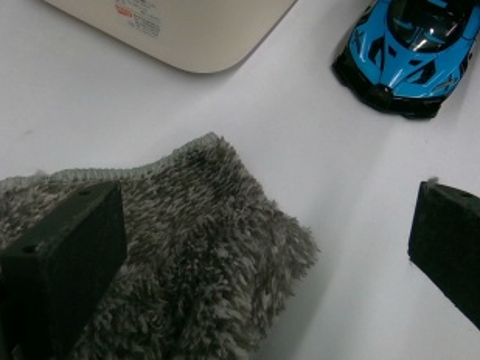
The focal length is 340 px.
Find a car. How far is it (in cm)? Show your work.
Location: (401, 62)
Endpoints: (366, 12), (469, 63)
Apparent span = sqrt((469 - 366)^2 + (63 - 12)^2) = 115 px
Actual span ≈ 6.7 cm
Distance from the camera = focal length * actual span / apparent span = 340 * 6.7 / 115 = 19.8 cm
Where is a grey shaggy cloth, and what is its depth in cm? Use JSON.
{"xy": [222, 252], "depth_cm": 10.0}
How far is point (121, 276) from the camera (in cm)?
11.1
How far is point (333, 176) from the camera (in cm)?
17.7
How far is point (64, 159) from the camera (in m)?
0.169
